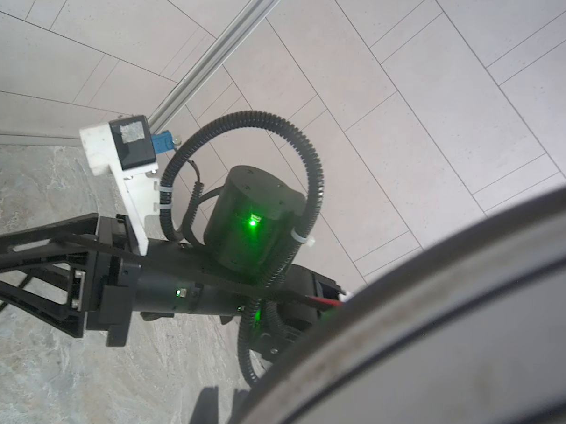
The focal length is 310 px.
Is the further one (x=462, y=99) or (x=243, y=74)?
(x=243, y=74)

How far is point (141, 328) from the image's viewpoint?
51.0cm

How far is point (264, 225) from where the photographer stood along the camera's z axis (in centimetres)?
21.5

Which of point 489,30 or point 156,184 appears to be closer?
point 156,184

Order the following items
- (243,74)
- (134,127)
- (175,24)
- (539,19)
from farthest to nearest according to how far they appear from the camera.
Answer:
(243,74) → (539,19) → (175,24) → (134,127)

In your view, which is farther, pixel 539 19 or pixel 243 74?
pixel 243 74

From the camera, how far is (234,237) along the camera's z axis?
22.3cm

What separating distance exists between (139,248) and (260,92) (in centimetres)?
60.0

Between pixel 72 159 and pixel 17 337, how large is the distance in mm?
356

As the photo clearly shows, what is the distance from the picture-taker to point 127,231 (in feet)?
0.716

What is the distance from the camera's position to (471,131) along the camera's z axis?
0.669 metres

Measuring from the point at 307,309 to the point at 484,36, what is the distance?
0.609m

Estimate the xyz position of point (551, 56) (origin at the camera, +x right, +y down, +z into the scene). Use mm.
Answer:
(425, -238, 630)

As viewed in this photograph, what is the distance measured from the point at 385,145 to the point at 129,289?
61.8cm

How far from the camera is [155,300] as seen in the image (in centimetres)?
22.2

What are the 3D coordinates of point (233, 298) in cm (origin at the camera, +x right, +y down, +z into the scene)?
(-4.4, 6.9, 25.8)

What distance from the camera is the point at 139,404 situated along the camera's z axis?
1.430 ft

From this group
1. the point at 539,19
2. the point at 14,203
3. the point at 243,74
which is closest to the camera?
the point at 14,203

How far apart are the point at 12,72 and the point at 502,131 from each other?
0.832m

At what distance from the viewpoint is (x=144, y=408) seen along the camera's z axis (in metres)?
0.440

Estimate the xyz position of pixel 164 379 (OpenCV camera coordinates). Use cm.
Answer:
(-20.5, 26.9, 49.8)

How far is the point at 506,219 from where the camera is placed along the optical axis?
0.169ft

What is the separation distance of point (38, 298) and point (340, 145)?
2.084 ft
